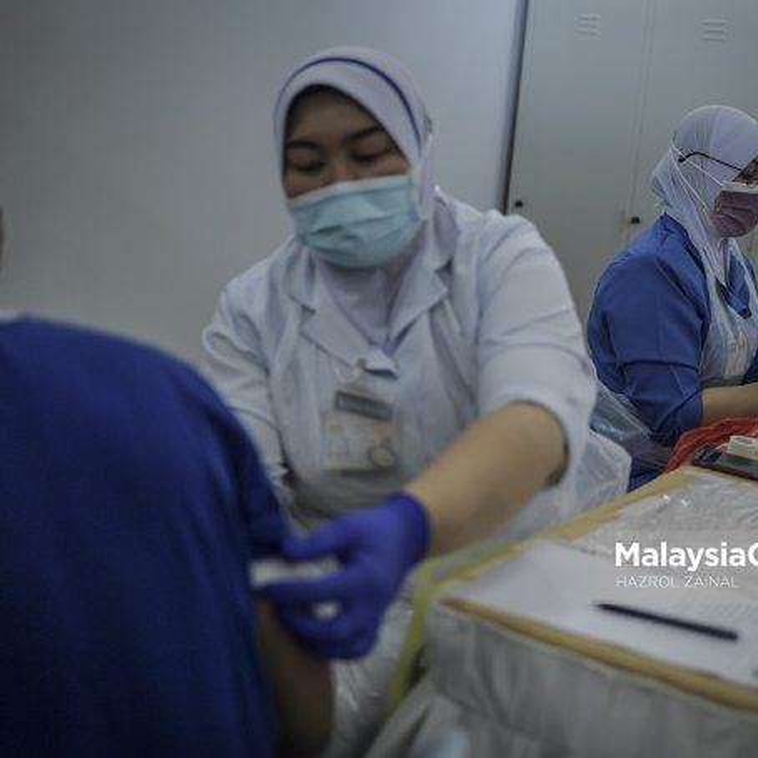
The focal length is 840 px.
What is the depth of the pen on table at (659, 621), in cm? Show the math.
Opposite edges: (595, 604), (739, 636)
True size ≈ 15.7 cm
Apparent size = sqrt((739 - 595)^2 + (636 - 604)^2) = 148 px
Distance from the camera = focal length * true size / apparent size = 840 * 15.7 / 148 = 89.1 cm
